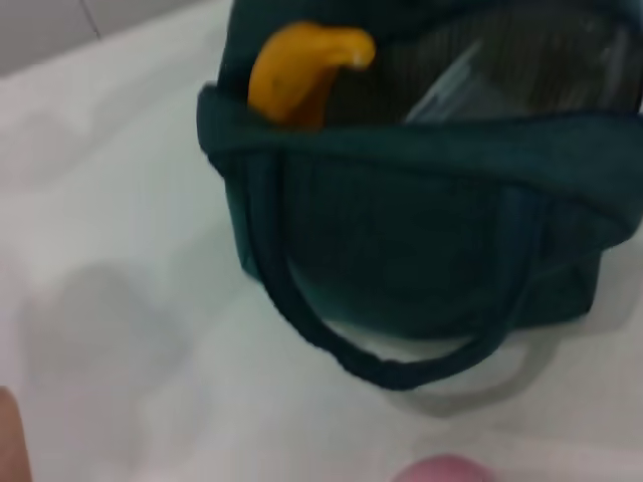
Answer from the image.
- Checking: how far is the point at 75,204 from my camera right now? (in cm)
- 51.1 cm
- how far away is the point at 488,386 from the camera in this shot
(in cm)
- 36.9 cm
- I'd like to know the distance between the point at 565,426 and the point at 31,401. (in cm)
- 32.9 cm
- Estimate depth: the point at 336,419. (in cm)
- 36.3 cm
